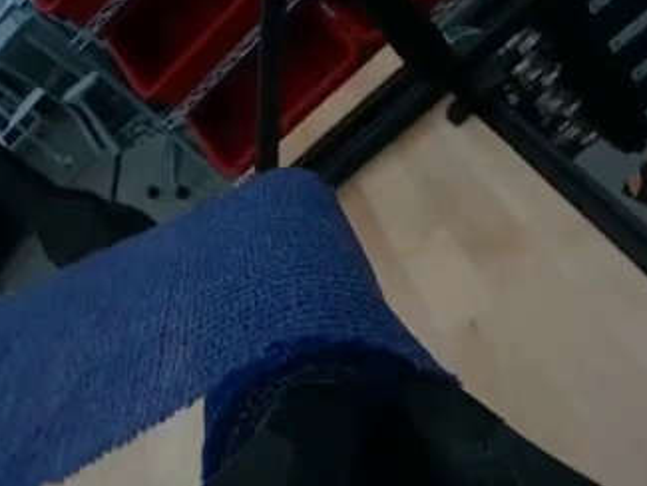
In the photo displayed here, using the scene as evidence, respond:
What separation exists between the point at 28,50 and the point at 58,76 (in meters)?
0.169

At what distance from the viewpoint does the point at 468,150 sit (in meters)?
0.535

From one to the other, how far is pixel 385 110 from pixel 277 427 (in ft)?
1.913

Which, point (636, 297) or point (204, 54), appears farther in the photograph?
point (204, 54)

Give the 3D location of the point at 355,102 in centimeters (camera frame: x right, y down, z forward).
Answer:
(3.4, -15.3, 71.0)

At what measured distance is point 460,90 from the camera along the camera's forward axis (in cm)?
57.9

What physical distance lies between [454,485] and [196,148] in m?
2.080

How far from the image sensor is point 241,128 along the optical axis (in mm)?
2008

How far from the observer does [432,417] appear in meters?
0.076

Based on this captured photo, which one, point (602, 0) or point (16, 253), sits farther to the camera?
point (16, 253)

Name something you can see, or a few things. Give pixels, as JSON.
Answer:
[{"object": "bandage", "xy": [66, 375]}]

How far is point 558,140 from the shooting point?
65.6cm

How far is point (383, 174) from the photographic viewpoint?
23.59 inches

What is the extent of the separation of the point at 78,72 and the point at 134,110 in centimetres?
30.6

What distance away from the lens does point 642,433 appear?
309 millimetres

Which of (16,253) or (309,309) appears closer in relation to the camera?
(309,309)

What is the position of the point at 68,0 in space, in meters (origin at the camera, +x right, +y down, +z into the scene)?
(-0.663, -0.627, 1.666)

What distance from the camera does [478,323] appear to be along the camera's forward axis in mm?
415
